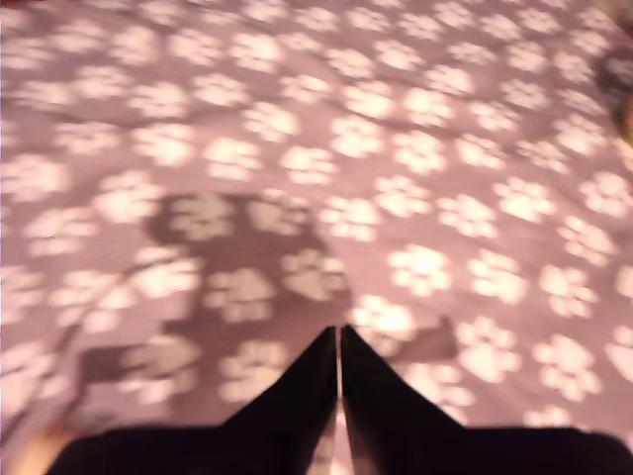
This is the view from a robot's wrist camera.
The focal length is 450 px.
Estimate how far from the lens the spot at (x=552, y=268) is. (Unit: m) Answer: Depth: 0.263 m.
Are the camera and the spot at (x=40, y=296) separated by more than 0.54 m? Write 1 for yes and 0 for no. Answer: 0
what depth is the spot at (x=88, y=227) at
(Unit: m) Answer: 0.245 m, roughly.
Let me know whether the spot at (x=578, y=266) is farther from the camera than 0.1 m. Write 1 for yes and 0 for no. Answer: 1
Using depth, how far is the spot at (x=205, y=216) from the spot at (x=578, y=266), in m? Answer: 0.221 m or so.
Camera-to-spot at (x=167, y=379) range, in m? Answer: The spot at (x=167, y=379) sits about 0.210 m away.
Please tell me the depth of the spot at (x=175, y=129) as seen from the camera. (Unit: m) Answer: I'd estimate 0.285 m.
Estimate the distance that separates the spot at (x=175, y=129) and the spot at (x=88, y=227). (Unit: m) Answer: Straight line: 0.083 m.
